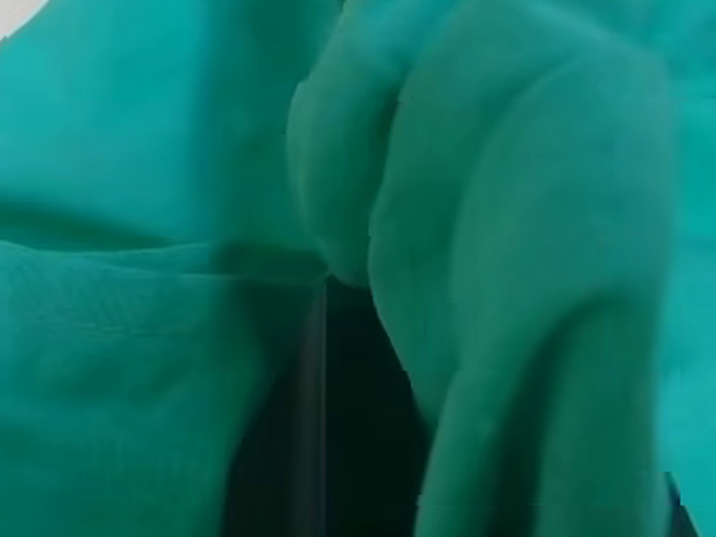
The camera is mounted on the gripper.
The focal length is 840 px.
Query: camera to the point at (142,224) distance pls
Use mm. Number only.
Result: 101
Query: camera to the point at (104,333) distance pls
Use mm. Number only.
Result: 95
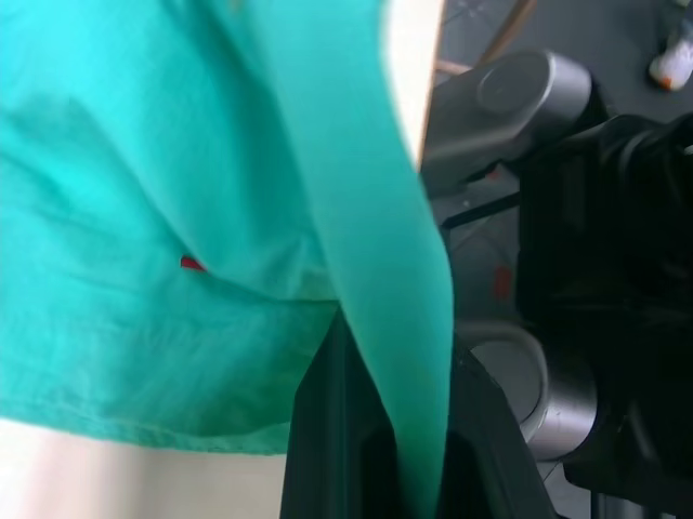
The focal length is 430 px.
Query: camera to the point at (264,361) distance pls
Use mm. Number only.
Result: 94
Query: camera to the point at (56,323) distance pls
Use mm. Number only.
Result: 99
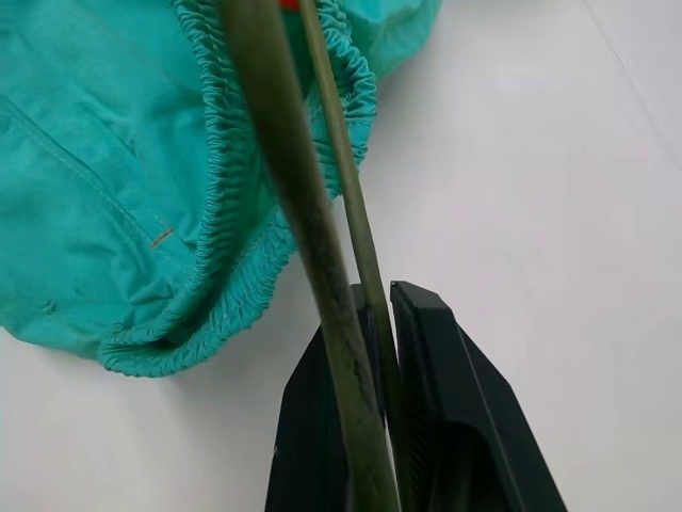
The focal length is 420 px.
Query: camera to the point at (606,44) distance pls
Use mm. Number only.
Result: 259
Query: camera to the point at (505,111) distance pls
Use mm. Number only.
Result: 217
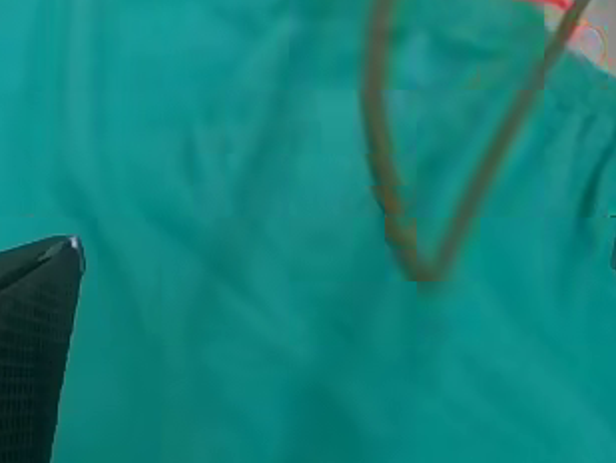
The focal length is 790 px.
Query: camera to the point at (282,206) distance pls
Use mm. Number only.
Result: 250
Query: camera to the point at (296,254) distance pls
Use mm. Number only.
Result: 240
